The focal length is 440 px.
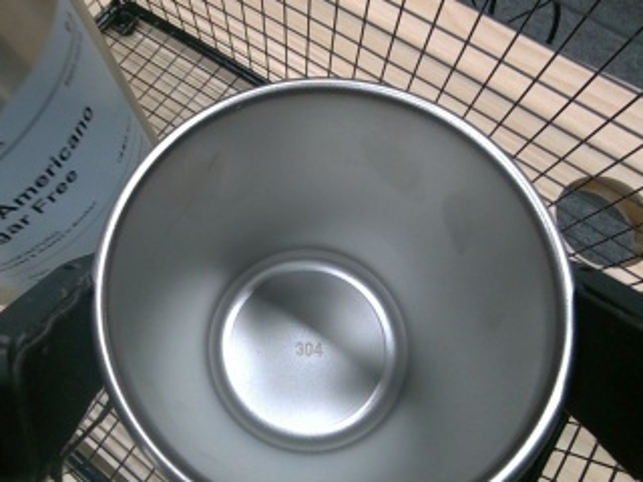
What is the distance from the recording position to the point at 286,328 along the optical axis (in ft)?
0.39

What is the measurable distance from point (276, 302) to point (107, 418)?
0.13 m

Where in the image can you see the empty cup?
(308, 352)

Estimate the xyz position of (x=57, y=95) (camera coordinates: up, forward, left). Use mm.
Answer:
(30, 83, 54)

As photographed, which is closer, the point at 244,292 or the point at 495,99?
the point at 244,292

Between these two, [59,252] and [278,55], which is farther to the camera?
[278,55]

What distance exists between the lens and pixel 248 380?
0.369ft

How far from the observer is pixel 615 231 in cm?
23.8

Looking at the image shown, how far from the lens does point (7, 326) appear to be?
0.187 ft

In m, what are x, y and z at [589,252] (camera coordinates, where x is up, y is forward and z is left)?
(-0.006, 0.234, -0.135)

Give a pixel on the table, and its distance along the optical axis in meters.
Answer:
[605,219], 0.240 meters

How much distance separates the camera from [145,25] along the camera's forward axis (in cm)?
25.5

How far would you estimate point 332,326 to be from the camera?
0.391 ft

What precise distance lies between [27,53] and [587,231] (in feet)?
0.83

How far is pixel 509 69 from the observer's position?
261mm

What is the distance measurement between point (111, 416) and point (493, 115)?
0.25 metres

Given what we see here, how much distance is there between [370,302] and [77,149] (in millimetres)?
83

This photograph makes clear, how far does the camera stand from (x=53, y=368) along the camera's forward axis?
61 millimetres

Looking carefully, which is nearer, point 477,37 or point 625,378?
point 625,378
